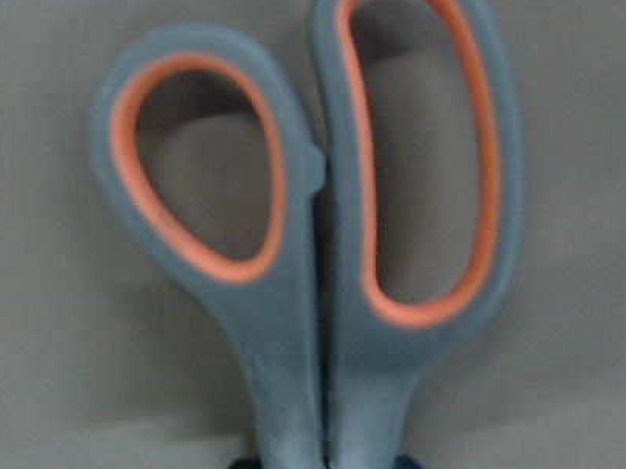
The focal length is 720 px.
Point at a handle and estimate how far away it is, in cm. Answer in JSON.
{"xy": [386, 339], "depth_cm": 14.2}
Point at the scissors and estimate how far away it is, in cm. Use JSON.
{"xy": [331, 384], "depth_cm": 14.6}
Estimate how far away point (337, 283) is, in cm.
14.4
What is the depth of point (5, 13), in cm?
14.1
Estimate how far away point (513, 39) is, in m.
0.144
